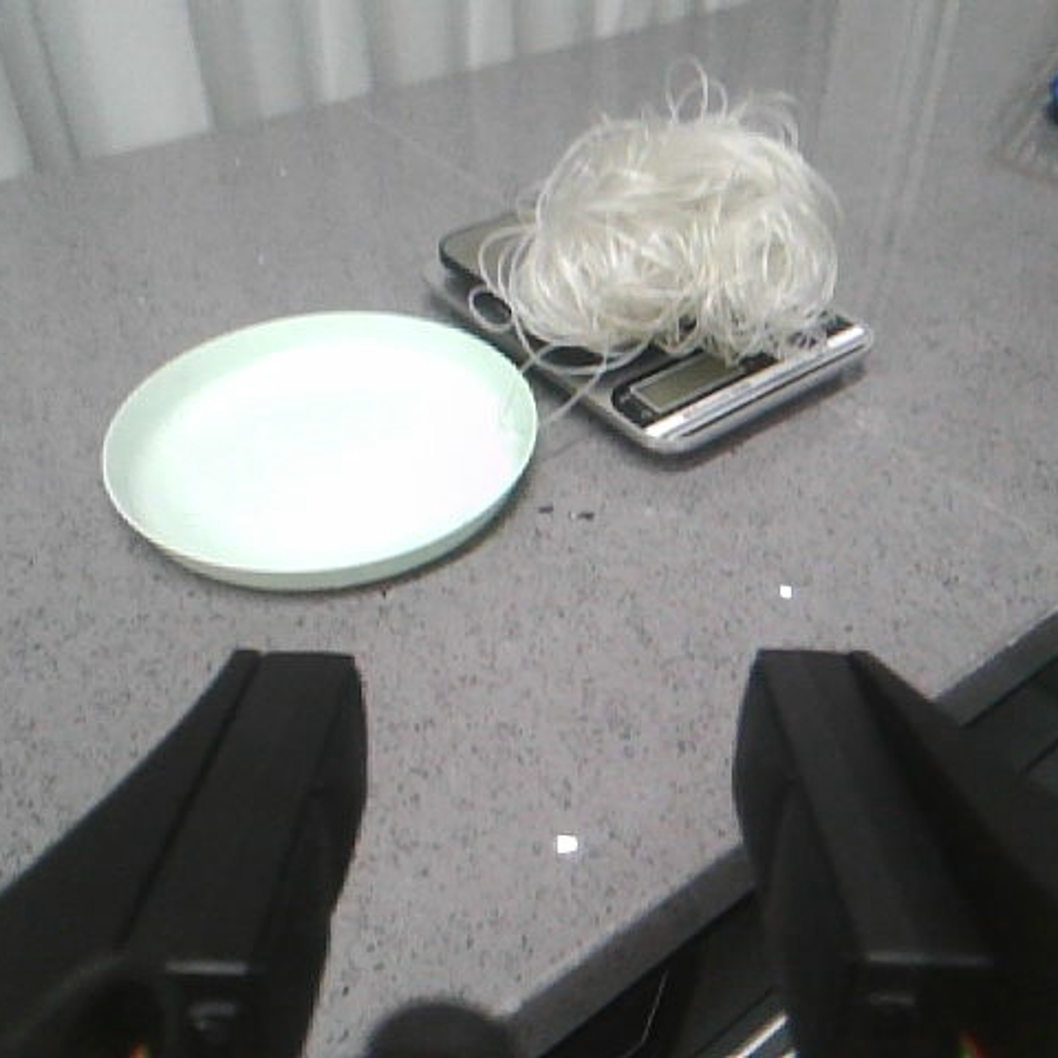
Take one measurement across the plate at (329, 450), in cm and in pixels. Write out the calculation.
Actual span ≈ 17.8 cm
Edges: (105, 475), (536, 427)
Span in the image = sqrt((536 - 105)^2 + (475 - 427)^2) = 434 px
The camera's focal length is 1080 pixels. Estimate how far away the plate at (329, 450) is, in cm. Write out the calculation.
Depth = focal length * actual span / span in the image = 1080 * 17.8 / 434 = 44.3 cm
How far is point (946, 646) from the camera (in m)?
0.396
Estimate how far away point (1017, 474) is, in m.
0.475
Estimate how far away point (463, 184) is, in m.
0.714
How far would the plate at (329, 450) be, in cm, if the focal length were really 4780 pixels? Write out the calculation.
Depth = focal length * actual span / span in the image = 4780 * 17.8 / 434 = 196.0 cm
